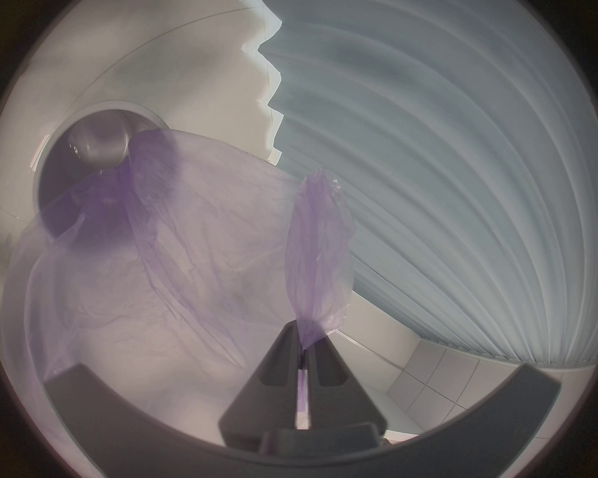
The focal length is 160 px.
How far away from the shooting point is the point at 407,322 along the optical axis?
1.74 m

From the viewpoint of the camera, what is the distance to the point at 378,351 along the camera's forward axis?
196.9cm

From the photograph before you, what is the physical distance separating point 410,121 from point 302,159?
0.47 meters

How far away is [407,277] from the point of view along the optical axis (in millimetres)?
904

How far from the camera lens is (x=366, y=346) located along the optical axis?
6.607 ft

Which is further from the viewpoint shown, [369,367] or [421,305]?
[369,367]

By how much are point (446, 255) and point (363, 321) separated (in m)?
1.94

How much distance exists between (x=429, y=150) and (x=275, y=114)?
0.63 m

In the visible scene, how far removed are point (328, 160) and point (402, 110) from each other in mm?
386

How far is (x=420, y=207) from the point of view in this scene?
55.0 cm

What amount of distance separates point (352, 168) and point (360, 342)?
95.06 inches

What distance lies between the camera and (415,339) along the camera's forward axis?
76.25 inches

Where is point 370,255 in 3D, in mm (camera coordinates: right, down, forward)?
(487, 106, 1020)

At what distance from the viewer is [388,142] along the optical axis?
42.1 cm

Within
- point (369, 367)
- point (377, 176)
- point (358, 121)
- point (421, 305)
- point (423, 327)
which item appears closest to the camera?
point (358, 121)

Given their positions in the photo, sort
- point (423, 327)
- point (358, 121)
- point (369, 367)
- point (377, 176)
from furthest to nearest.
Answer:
point (369, 367)
point (423, 327)
point (377, 176)
point (358, 121)

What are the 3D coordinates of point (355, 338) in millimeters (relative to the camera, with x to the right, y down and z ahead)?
(841, 1457, 2065)

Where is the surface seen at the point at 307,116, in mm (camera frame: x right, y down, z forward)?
(33, -427, 478)

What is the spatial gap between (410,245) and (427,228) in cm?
13.3

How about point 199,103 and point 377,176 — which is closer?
point 199,103

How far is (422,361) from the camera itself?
63.93 inches

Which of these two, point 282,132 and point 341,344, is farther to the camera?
point 341,344

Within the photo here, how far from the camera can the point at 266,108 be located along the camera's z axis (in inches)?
21.58
